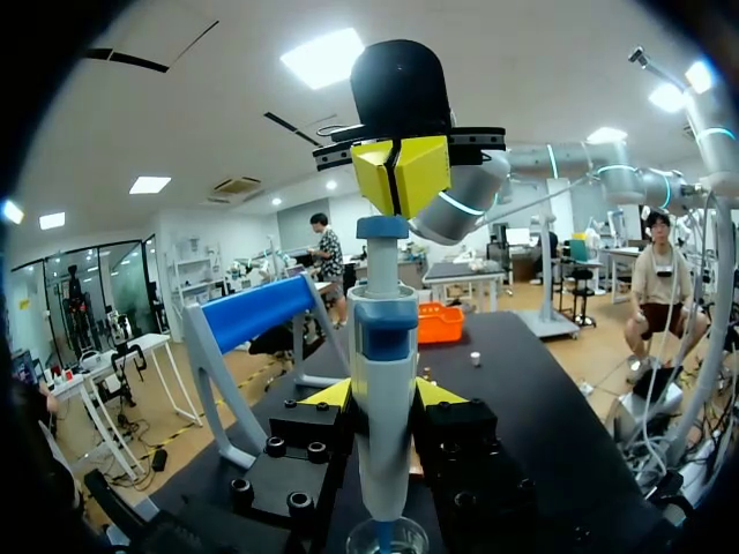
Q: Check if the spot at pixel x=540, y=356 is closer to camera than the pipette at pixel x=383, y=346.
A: No
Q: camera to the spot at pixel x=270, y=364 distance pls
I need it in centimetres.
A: 246.1 cm
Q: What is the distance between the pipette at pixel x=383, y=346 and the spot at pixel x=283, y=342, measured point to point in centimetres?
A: 185.3 cm
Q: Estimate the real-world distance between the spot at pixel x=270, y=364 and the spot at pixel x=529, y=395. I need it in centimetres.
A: 265.9 cm
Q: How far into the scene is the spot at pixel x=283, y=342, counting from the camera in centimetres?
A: 173.4 cm
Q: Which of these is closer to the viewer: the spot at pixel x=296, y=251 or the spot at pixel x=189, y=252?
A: The spot at pixel x=189, y=252
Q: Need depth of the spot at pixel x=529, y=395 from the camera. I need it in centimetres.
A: 37.6 cm
